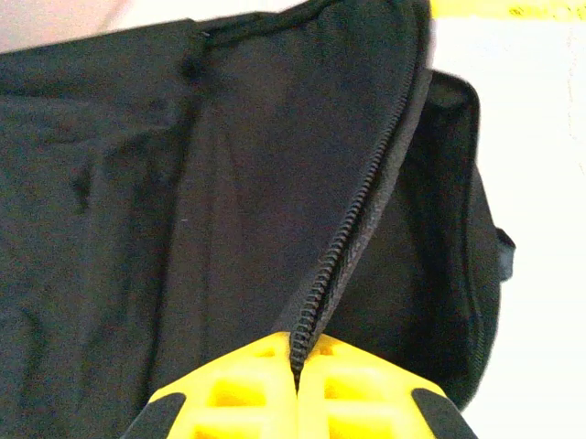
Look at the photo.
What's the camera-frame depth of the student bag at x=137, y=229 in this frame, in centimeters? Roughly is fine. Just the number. 25
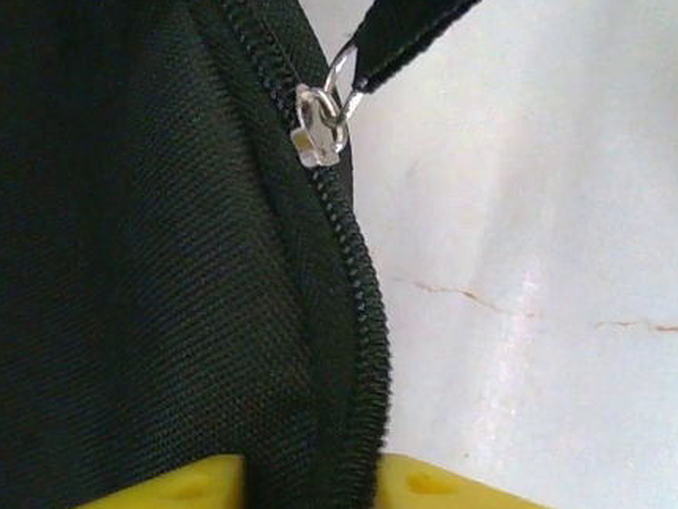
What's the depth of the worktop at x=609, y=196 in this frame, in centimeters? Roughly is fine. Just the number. 23
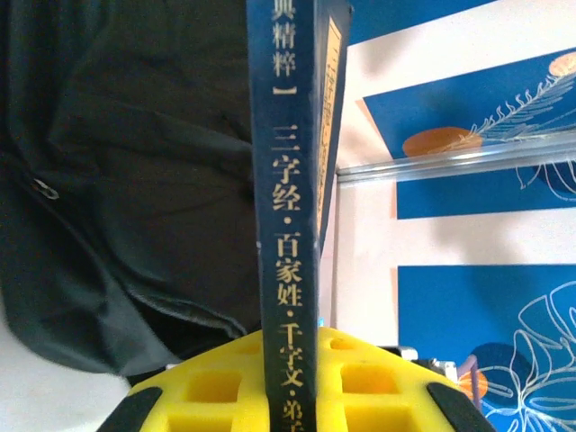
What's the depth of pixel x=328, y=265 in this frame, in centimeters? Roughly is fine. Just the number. 78
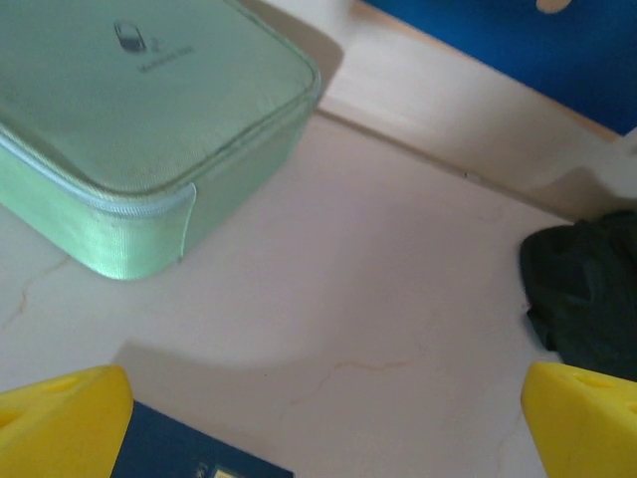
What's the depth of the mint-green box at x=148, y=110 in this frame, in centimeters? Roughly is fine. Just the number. 25
